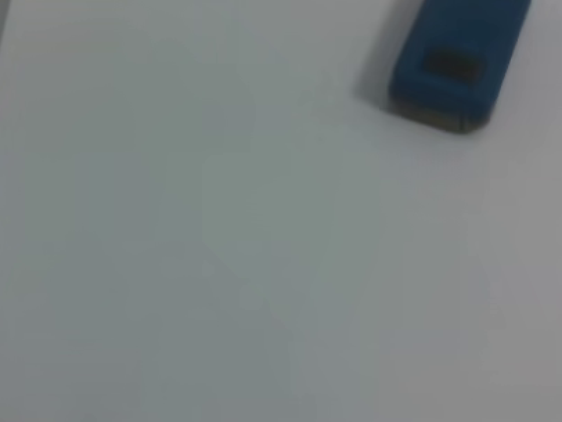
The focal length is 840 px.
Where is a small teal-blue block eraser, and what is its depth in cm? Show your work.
Position in the image: (464, 38)
Opposite edges: (414, 21), (512, 56)
Size in pixels = sqrt((512 - 414)^2 + (56 - 21)^2) = 104 px
True size: about 5.3 cm
Depth = focal length * true size / size in pixels = 840 * 5.3 / 104 = 42.8 cm
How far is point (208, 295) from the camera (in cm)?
41.8
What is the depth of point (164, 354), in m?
0.41
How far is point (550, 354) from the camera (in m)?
0.40
